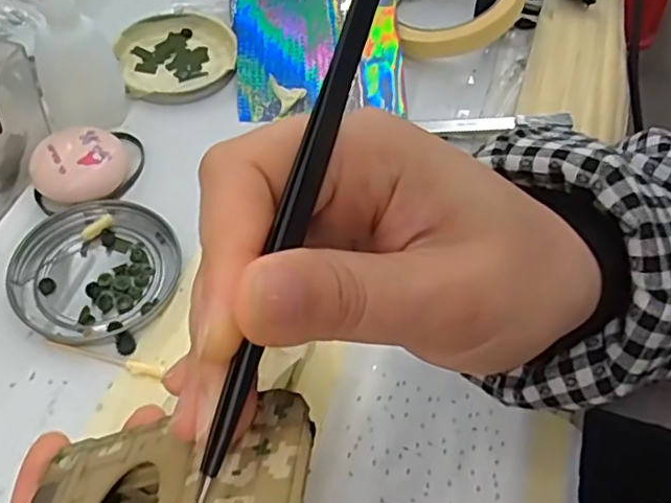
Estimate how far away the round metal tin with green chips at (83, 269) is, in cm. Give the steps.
Opposite edges: (5, 277), (180, 277)
Real size ~ 8.5 cm
Apparent size = 180 - 5 = 175 px
Focal length ~ 650 px
Depth = focal length * real size / apparent size = 650 * 8.5 / 175 = 31.6 cm
